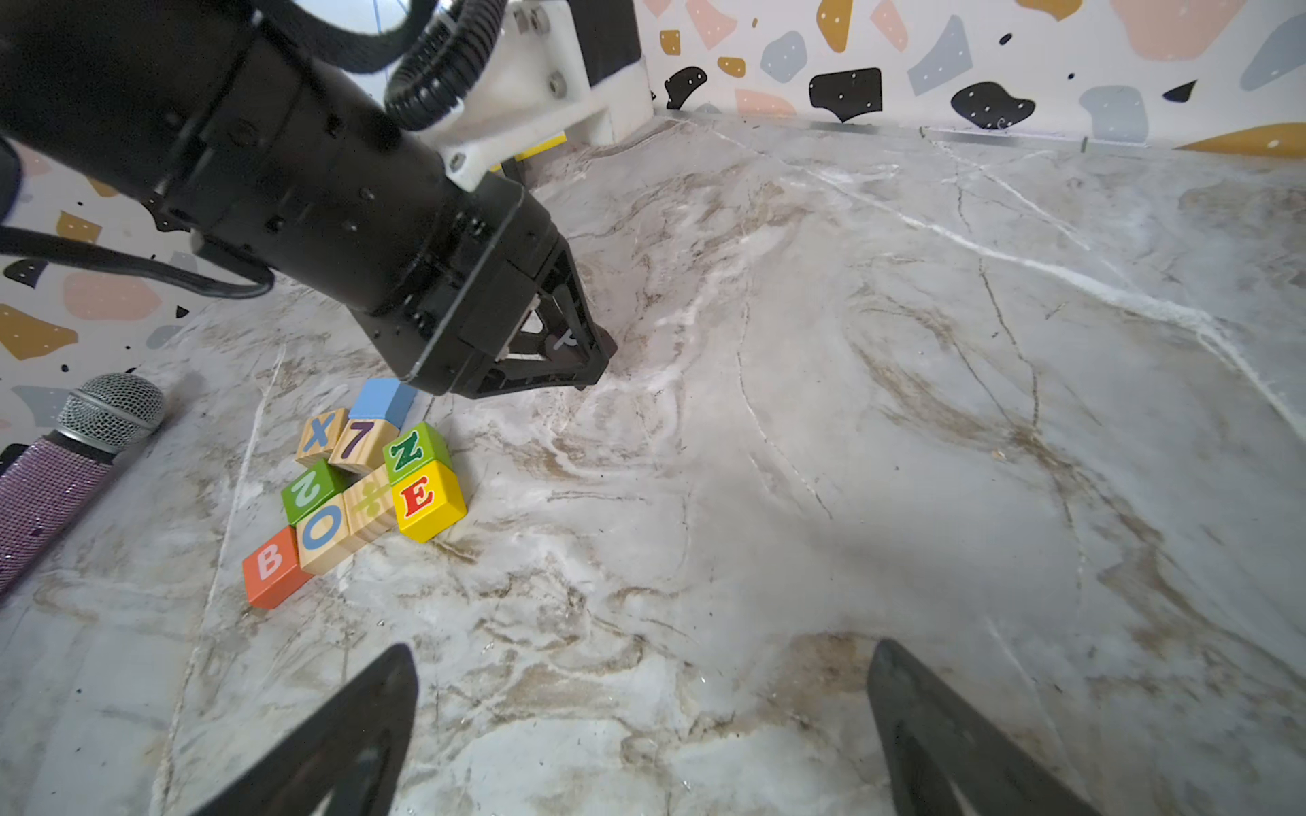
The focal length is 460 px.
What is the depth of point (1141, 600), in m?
0.164
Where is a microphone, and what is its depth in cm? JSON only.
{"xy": [111, 415], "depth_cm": 33.0}
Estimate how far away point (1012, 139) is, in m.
0.311
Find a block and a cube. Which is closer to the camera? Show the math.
Block: at (274, 576), depth ≈ 24.4 cm
Cube: at (324, 426), depth ≈ 29.6 cm
Depths: 24.4 < 29.6
Answer: block
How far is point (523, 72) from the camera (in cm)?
14.8
